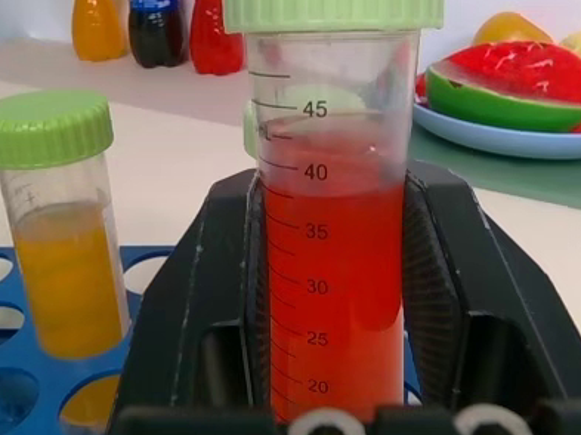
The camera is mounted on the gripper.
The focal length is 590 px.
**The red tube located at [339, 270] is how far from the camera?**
It's roughly 9 cm from the lens.

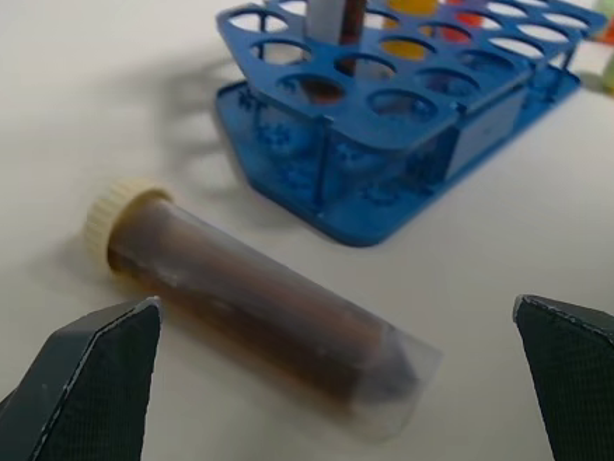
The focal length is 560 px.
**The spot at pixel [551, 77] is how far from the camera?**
It's roughly 37 cm from the lens.

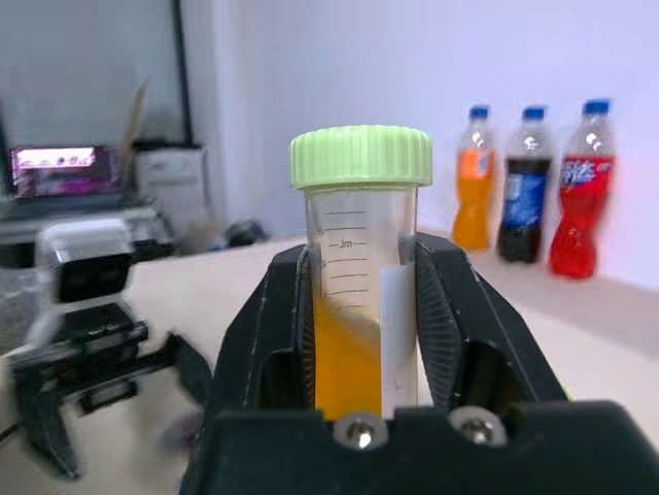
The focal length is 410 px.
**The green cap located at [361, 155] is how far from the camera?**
It's roughly 8 cm from the lens.

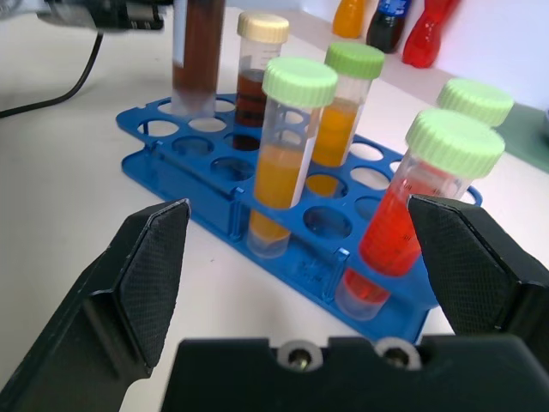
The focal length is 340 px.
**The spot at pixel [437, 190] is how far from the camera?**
It's roughly 14 cm from the lens.

